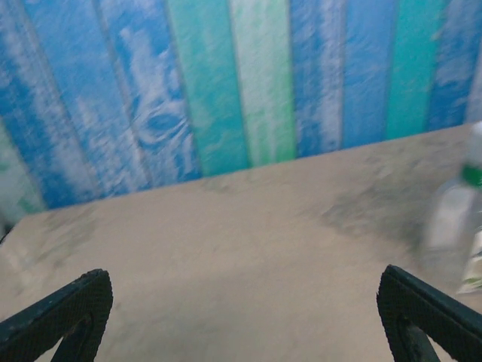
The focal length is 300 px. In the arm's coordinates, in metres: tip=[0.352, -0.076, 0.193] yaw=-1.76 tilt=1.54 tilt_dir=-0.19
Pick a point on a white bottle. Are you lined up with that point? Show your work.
White bottle: at (450, 246)
Spot straight below the gripper: below the picture
Offset right in the picture ≈ 0.187 m
Offset up in the picture ≈ 0.153 m
Picture right, in the arm's axes = (cos(yaw), sin(yaw)) = (cos(-1.76), sin(-1.76)) = (-0.188, -0.982)
Picture up, in the arm's axes = (-sin(yaw), cos(yaw)) = (0.982, -0.188)
Move = offset right · picture right + offset up · picture up = 0.187 · (-0.188, -0.982) + 0.153 · (0.982, -0.188) = (0.115, -0.212) m
Goal = tip + move = (0.352, -0.076) + (0.115, -0.212) = (0.467, -0.288) m
Distance to move = √(0.115² + (-0.212)²) = 0.241 m
Lined up (within 0.02 m)? 0.241 ≥ 0.02, so no
